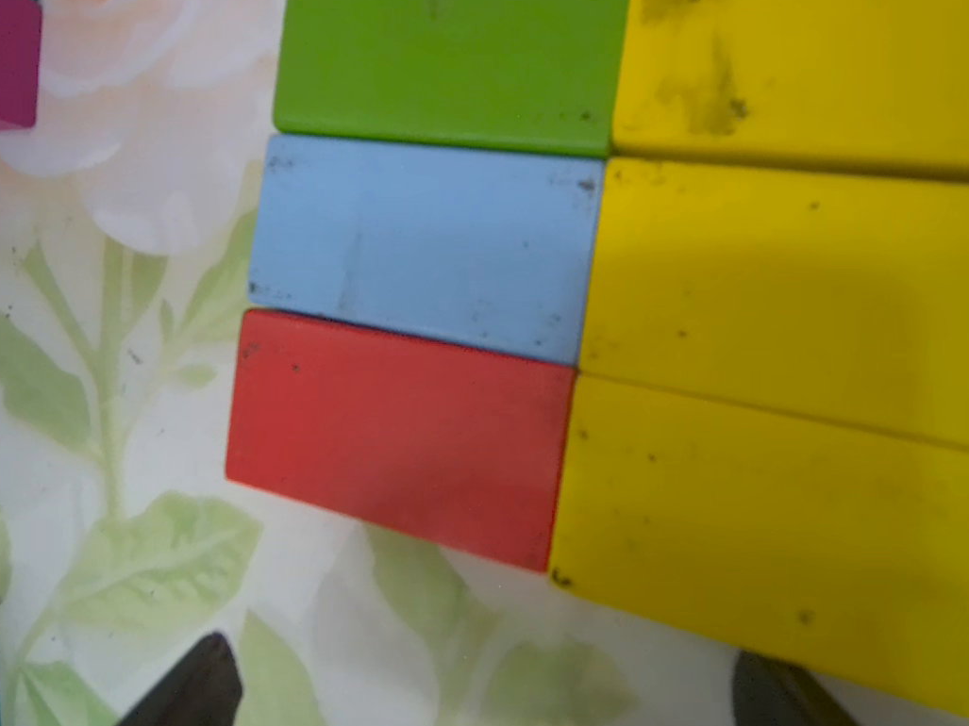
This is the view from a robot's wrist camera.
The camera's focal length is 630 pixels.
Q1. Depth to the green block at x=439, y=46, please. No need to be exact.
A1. about 4 inches

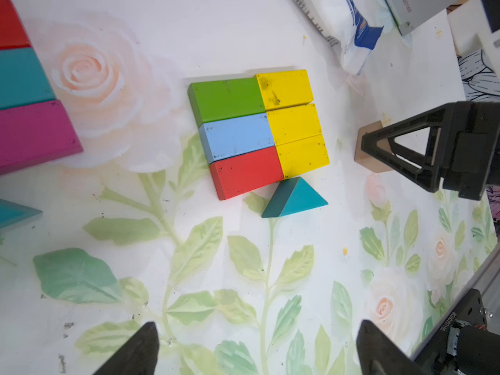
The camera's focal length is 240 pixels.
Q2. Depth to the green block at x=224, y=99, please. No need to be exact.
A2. about 8 inches

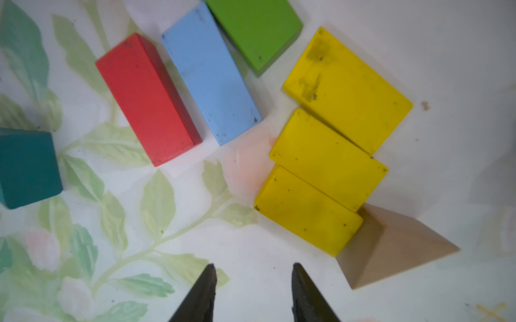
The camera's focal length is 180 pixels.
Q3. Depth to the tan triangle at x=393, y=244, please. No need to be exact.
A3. about 4 inches

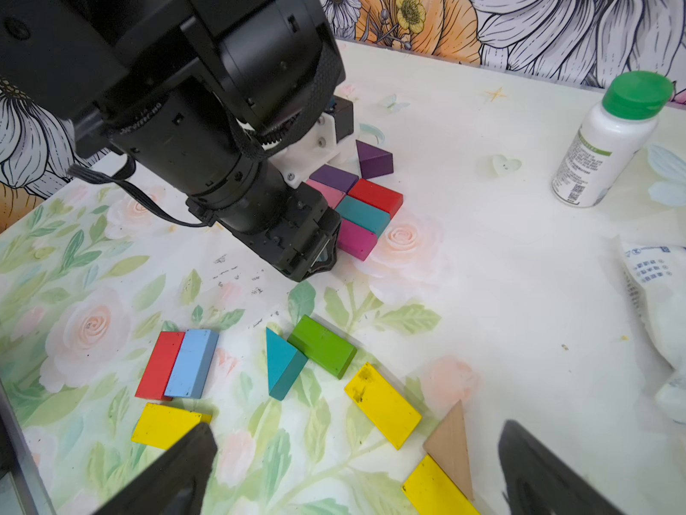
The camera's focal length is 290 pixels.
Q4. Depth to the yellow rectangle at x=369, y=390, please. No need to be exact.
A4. about 9 inches

